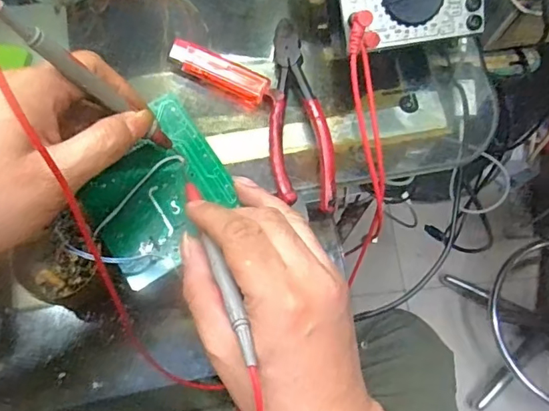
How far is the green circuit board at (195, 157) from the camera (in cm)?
35.1
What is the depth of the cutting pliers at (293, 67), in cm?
37.0
